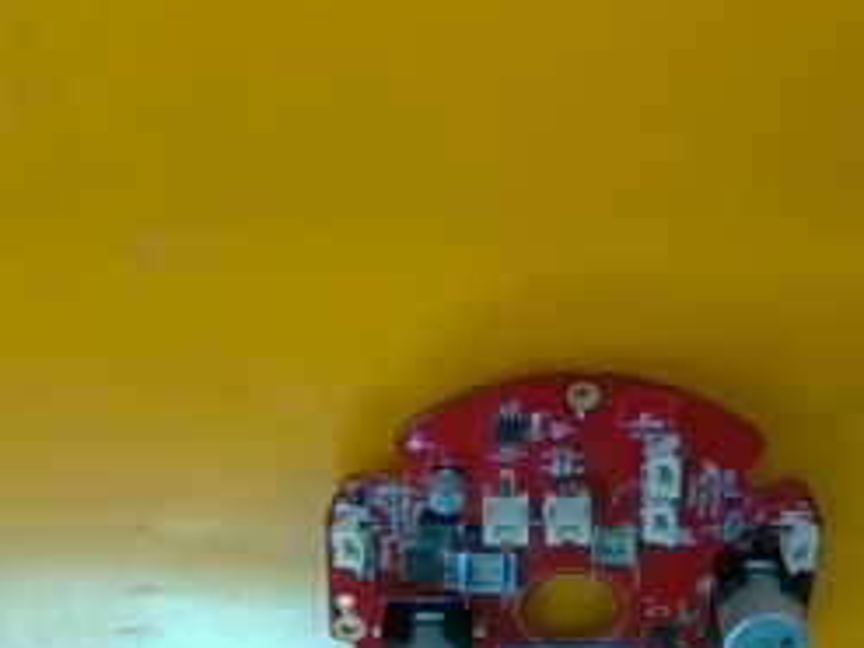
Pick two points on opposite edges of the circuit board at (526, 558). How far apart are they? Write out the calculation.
Physical span ≈ 9.0 cm
Endpoints: (327, 558), (816, 558)
Span in the image = 816 − 327 = 489 px
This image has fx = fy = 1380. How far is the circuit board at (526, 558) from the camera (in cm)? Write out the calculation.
Distance from the camera = focal length × physical span ÷ span in the image = 1380 × 9.0 ÷ 489 = 25.4 cm
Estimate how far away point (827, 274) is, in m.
0.252
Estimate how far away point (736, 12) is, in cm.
23.7
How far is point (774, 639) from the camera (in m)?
0.250
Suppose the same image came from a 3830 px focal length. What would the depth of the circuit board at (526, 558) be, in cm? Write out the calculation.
Distance from the camera = focal length × physical span ÷ span in the image = 3830 × 9.0 ÷ 489 = 70.5 cm
